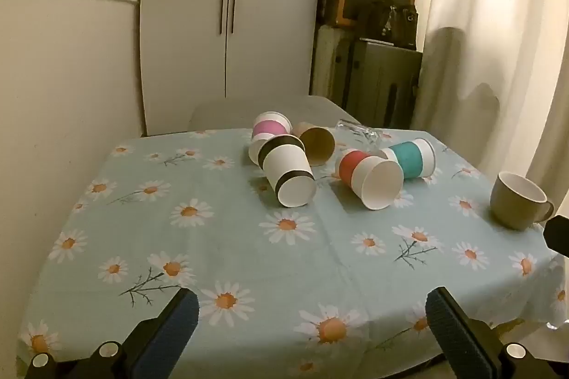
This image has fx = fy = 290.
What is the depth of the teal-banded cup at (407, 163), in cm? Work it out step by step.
Real size: about 6.2 cm
Opposite edges: (403, 142), (411, 178)
Size in pixels = sqrt((411 - 403)^2 + (178 - 142)^2) = 37 px
Depth = focal length * real size / size in pixels = 290 * 6.2 / 37 = 48.6 cm
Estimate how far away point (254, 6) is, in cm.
122.2
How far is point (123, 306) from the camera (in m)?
0.22
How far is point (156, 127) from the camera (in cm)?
145.4
